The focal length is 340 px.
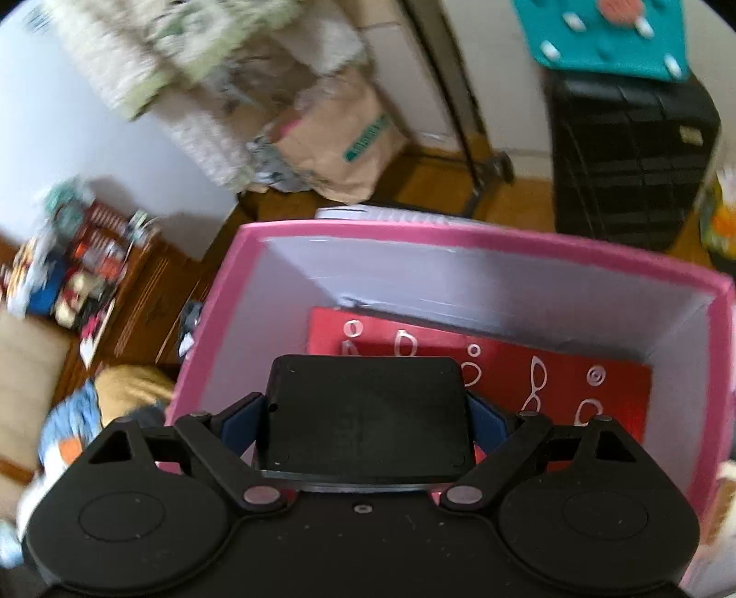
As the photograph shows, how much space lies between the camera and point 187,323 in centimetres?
94.0

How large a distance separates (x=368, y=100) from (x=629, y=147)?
712mm

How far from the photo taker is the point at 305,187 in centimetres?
113.2

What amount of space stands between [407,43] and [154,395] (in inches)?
49.71

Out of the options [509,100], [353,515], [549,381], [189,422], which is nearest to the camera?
[353,515]

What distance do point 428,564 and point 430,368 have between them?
0.09m

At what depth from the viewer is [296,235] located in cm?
16.3

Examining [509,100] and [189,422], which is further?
[509,100]

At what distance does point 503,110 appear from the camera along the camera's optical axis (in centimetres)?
73.6

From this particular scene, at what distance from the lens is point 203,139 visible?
670 millimetres

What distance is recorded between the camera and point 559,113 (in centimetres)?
45.6

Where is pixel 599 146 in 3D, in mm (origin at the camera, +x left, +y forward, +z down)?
(-446, 470, -325)

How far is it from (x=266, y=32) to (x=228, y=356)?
0.82 metres

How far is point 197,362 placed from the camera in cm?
15.6

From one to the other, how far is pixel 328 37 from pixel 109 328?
1059mm

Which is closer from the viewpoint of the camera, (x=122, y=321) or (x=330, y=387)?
(x=330, y=387)

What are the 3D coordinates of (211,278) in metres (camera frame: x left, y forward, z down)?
(0.505, 1.071, -0.140)

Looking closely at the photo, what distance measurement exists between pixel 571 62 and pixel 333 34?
658mm

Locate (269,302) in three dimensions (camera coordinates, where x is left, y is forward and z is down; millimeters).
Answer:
(53, 193, -10)

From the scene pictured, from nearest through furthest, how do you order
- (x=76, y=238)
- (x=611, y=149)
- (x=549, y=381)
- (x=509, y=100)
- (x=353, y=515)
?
1. (x=353, y=515)
2. (x=549, y=381)
3. (x=611, y=149)
4. (x=509, y=100)
5. (x=76, y=238)

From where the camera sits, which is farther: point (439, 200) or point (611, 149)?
point (439, 200)

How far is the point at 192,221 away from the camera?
1303 mm

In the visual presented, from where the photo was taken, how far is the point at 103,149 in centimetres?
86.7
